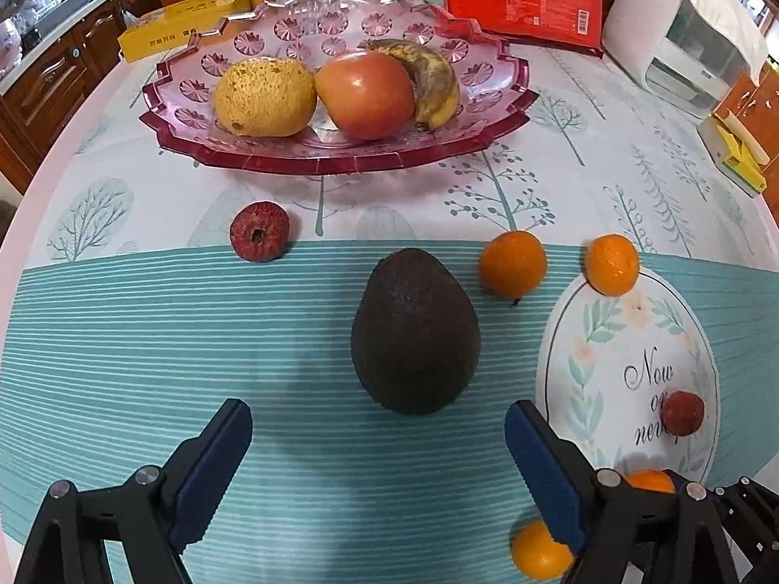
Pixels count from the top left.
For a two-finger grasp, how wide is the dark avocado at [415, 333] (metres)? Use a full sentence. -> The span of the dark avocado at [415, 333] from edge to edge is 0.055 m.
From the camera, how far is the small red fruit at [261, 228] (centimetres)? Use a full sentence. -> The small red fruit at [261, 228] sits 17.7 cm from the camera.
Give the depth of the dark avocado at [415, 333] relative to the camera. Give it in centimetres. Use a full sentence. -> From the lens, the dark avocado at [415, 333] is about 13.2 cm away.
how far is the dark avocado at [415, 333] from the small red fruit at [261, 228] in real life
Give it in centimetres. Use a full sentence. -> From the small red fruit at [261, 228] to the dark avocado at [415, 333] it is 10.3 cm.
